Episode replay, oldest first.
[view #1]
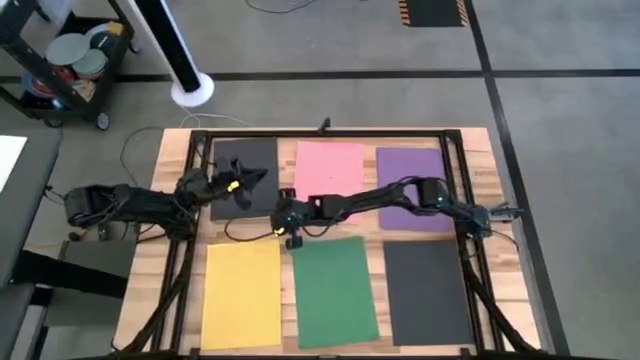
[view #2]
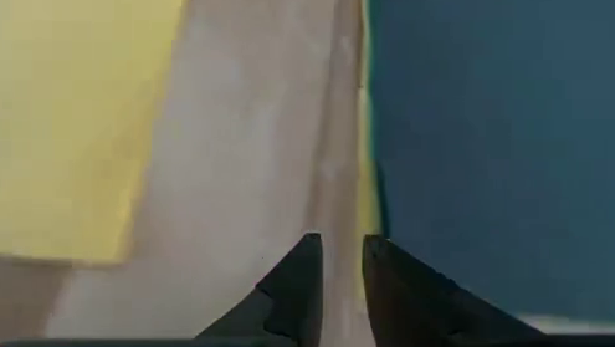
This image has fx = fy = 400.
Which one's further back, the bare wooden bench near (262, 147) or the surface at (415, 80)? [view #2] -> the surface at (415, 80)
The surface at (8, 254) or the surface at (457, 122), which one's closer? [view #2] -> the surface at (8, 254)
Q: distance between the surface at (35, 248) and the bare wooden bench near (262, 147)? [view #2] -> 7.0 centimetres
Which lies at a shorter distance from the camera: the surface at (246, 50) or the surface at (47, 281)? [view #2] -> the surface at (47, 281)
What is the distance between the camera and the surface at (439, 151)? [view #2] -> 16.3 centimetres
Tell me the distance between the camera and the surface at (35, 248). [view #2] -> 10.4 centimetres
